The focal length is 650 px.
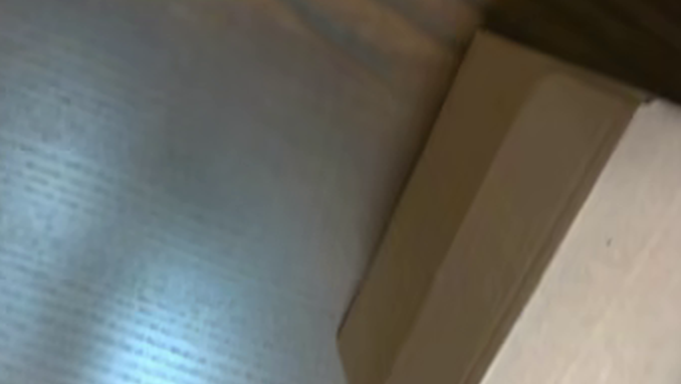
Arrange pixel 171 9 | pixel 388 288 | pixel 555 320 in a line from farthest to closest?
1. pixel 388 288
2. pixel 171 9
3. pixel 555 320

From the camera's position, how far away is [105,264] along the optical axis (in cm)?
24.2

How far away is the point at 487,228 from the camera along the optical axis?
0.185 meters

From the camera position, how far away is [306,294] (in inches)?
10.28

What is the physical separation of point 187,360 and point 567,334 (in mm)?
161

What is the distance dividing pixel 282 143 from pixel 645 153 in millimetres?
124

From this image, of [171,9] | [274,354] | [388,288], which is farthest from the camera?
[274,354]

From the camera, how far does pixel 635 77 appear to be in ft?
0.825

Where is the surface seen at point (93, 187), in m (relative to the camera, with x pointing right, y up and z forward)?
(-0.090, 0.002, 0.230)

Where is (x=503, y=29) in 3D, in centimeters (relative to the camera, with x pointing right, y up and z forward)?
(5.4, 5.5, 23.6)

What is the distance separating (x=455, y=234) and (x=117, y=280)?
130 millimetres

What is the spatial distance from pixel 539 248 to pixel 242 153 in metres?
0.116

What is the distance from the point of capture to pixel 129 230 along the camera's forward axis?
23.8 cm

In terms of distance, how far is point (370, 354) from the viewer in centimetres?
23.5

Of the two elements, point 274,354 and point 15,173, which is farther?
point 274,354

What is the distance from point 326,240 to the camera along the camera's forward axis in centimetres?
25.4

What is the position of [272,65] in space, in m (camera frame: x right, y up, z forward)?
(-0.024, 0.043, 0.226)

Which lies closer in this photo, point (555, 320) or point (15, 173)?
point (555, 320)

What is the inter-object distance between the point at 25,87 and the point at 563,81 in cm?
16.6

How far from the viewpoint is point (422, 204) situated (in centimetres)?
23.2

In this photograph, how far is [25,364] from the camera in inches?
9.89

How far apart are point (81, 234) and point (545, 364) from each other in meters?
0.166

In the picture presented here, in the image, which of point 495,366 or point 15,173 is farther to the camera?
point 15,173
